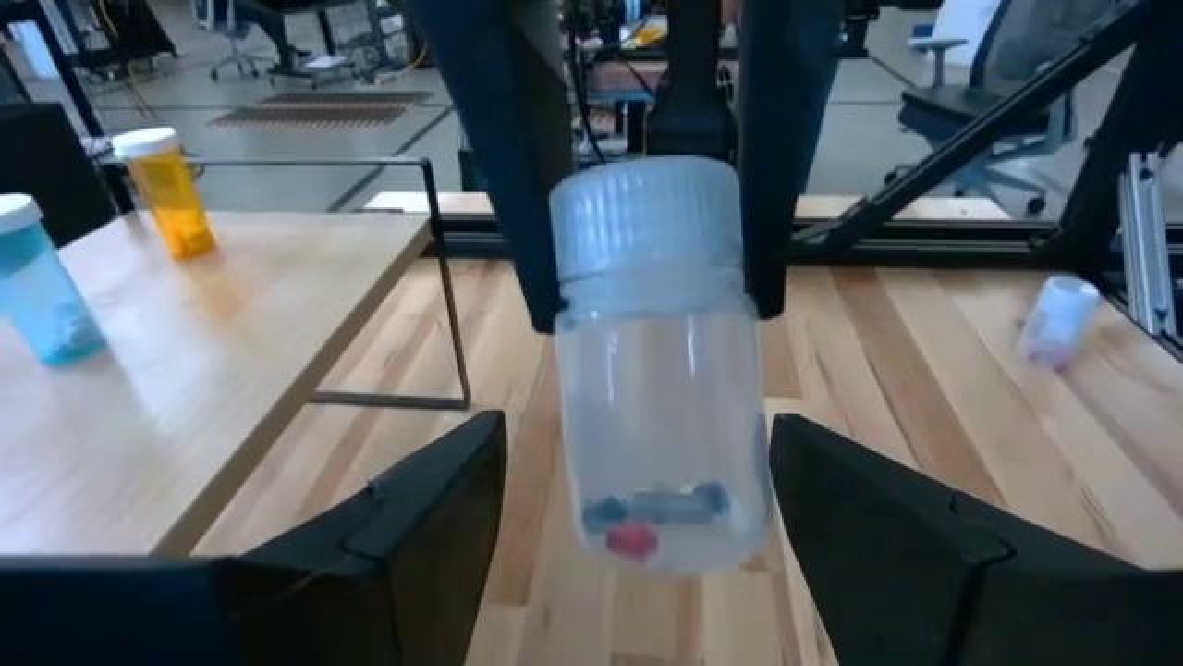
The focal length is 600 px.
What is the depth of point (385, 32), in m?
5.112
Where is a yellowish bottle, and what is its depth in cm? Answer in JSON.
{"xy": [145, 148], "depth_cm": 28.1}
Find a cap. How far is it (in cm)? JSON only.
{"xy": [642, 211], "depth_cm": 9.3}
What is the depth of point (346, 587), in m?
0.049
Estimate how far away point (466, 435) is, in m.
0.092
